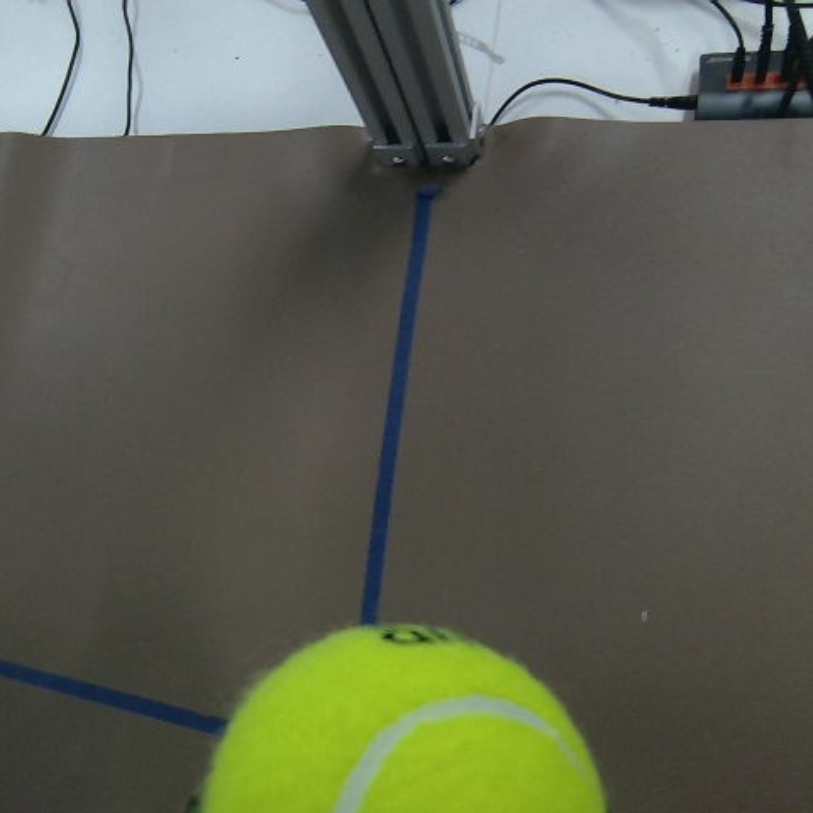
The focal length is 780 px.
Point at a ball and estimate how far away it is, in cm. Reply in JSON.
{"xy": [390, 718], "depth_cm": 13.9}
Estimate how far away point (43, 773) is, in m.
0.499
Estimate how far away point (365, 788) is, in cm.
12.9
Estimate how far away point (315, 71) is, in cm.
69.1
